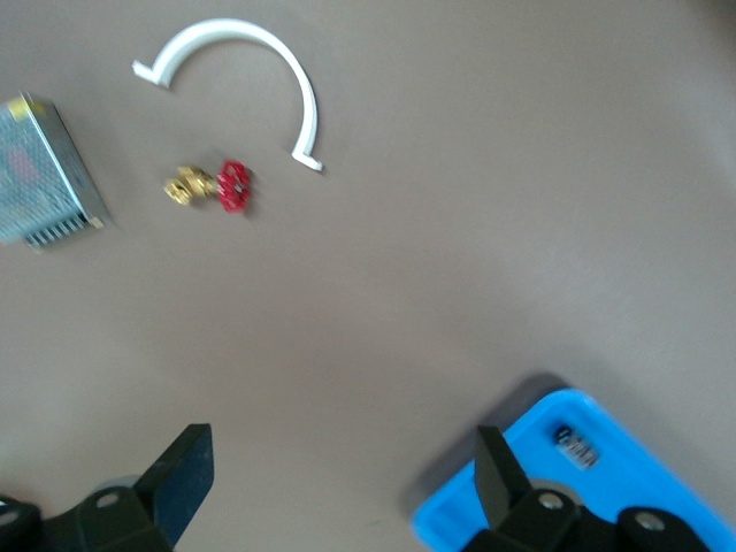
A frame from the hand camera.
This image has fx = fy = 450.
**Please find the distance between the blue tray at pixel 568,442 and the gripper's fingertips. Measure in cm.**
The gap is 43.3 cm.

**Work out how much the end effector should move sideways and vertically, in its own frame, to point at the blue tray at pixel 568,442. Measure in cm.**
The gripper should go 23.5 cm to the right and 15.2 cm down.

